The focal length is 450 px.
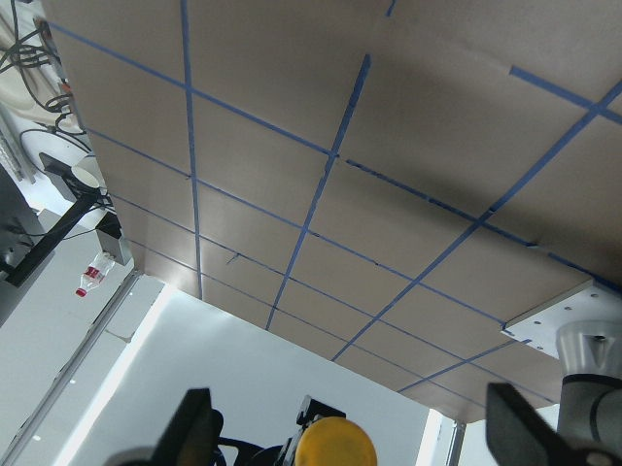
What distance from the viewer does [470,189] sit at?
62.3 cm

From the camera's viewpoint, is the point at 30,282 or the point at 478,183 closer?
the point at 478,183

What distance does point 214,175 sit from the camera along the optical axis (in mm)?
843

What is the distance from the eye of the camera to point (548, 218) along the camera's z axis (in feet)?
2.01

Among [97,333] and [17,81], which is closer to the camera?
[17,81]

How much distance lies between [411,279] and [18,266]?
1.00 metres

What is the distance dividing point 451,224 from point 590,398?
330 mm

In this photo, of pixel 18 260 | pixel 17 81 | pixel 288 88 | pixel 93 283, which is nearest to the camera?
pixel 288 88

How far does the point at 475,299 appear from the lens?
0.85 meters

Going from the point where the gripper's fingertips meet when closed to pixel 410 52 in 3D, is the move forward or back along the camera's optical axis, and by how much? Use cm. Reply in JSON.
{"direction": "forward", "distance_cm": 33.2}

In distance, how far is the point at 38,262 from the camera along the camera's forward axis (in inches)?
47.17

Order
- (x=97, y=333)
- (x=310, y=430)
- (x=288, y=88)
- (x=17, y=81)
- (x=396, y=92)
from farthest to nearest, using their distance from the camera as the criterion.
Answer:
(x=97, y=333), (x=17, y=81), (x=288, y=88), (x=396, y=92), (x=310, y=430)

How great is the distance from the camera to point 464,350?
1.05m

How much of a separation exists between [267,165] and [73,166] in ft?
1.97

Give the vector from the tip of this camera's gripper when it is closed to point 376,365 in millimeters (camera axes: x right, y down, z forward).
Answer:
(179, 340, 1196)

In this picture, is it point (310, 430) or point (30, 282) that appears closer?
point (310, 430)

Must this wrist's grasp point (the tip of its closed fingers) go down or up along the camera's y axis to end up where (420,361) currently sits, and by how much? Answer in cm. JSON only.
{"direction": "down", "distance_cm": 28.4}

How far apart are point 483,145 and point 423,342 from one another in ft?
2.16

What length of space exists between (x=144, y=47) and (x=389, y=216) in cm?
44.7

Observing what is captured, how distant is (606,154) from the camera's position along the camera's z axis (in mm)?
500

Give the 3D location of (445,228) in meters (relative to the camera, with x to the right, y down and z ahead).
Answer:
(0.209, -0.007, 0.713)

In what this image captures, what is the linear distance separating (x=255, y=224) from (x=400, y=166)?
393 mm

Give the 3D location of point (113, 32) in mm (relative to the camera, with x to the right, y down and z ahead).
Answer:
(-283, -285, 639)

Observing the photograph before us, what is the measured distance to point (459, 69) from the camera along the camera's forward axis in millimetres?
485

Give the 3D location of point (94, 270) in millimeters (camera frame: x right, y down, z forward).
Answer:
(-715, 123, 1481)

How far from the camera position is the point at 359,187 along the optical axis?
711mm

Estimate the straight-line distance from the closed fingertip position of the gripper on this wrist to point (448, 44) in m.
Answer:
0.42
